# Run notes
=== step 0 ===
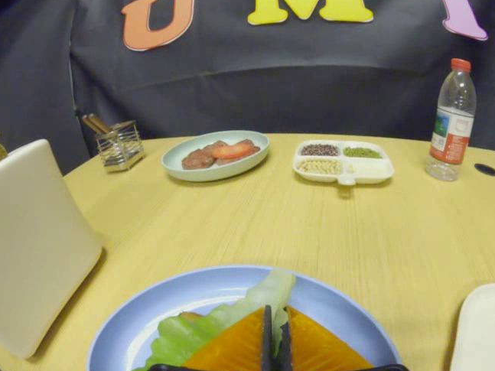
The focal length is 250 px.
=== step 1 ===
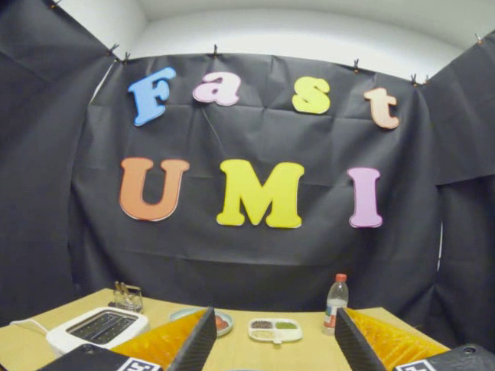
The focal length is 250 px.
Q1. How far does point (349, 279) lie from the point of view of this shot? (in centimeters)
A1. 95.1

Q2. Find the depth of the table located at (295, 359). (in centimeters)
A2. 46.1

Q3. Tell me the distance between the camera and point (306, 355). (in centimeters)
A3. 47.7

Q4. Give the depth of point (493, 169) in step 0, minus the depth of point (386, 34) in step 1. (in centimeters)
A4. -91.5

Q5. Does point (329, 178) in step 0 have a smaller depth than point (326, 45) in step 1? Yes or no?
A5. yes

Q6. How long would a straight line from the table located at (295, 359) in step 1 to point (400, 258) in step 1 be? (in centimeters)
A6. 77.3

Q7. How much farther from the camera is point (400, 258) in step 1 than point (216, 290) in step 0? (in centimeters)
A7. 74.5

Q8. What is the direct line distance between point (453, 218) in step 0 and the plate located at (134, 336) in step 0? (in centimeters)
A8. 38.2

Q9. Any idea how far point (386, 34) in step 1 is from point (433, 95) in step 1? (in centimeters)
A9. 72.6

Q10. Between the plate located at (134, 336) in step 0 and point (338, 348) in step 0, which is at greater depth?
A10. plate located at (134, 336) in step 0

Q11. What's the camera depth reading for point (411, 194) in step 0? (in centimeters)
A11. 29.9

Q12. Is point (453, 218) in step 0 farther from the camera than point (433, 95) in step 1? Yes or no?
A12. no

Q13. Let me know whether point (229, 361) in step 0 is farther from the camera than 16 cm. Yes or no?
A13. no

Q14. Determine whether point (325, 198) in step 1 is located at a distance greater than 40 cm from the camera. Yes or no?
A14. yes

